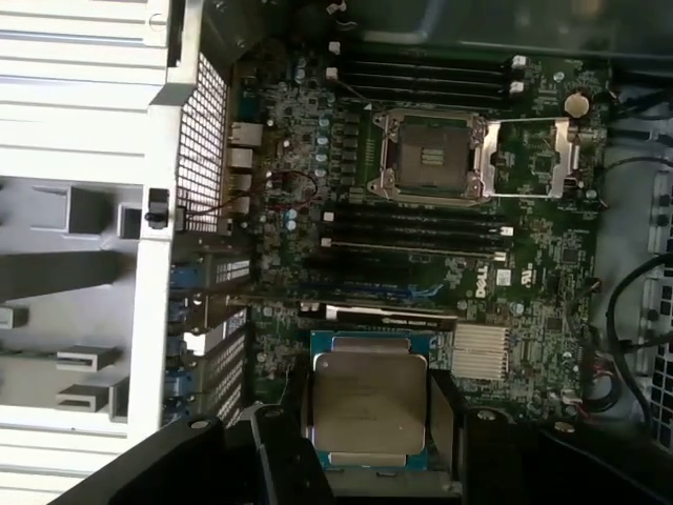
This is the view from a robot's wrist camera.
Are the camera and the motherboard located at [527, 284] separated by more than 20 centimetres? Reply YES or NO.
YES

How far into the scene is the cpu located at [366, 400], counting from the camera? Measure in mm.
around 158 millimetres

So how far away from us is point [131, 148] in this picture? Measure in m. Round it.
around 0.37 metres

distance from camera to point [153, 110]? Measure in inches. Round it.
around 8 inches

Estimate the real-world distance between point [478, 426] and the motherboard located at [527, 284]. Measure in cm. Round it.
around 28 centimetres

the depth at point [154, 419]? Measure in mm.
around 204 millimetres

